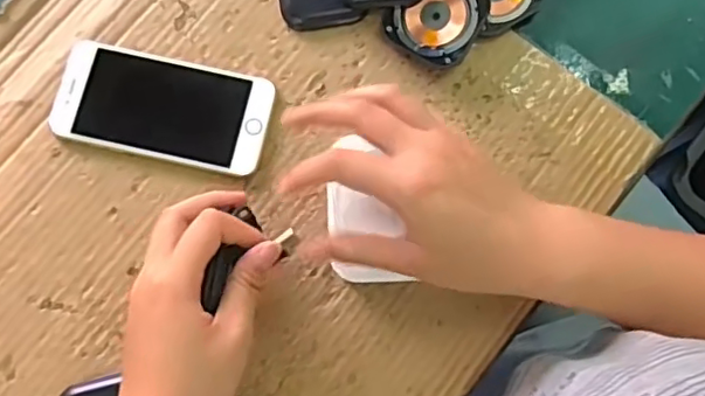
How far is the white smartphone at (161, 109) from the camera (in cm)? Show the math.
Opposite edges: (59, 85), (268, 132)
True size across the line of sight ~ 13.8 cm
Size in the image = sqrt((268 - 59)**2 + (132 - 85)**2) = 214 px
Focal length ~ 680 px
Distance = focal length * true size / size in the image = 680 * 13.8 / 214 = 43.9 cm
